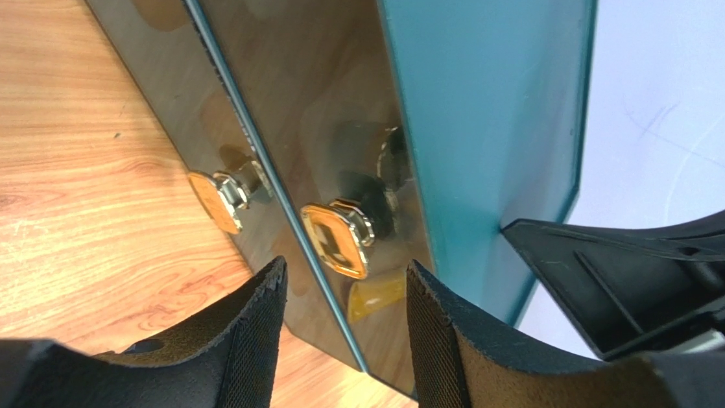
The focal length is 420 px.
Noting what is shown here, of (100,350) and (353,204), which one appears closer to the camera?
(353,204)

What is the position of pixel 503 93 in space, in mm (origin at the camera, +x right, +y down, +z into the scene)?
(63, -49, 191)

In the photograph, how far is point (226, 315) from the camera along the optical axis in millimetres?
91

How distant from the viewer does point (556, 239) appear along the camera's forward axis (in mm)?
218

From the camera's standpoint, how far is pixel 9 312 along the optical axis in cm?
18.5

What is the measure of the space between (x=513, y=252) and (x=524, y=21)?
13.3 cm

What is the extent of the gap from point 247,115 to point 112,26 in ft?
0.263

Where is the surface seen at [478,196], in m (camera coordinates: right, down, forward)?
(0.052, -0.003, 0.192)

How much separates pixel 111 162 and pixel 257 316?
15.8 centimetres

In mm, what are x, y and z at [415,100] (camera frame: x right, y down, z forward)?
(16, -30, 125)

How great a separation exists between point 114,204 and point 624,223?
0.554 metres

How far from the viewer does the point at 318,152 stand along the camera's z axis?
159 mm

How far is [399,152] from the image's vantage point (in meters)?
0.134

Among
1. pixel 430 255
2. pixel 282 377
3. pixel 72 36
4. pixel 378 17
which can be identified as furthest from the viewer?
pixel 282 377

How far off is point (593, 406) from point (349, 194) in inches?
5.07

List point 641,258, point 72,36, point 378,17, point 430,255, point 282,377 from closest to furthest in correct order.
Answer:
1. point 378,17
2. point 430,255
3. point 72,36
4. point 641,258
5. point 282,377

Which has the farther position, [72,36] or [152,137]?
[152,137]

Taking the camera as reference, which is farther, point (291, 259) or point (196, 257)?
point (196, 257)

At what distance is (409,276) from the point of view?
0.452 ft

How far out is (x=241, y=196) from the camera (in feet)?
0.706

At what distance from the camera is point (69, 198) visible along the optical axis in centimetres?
19.6

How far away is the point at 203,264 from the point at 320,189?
0.438 feet

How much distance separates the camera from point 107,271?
21.8cm
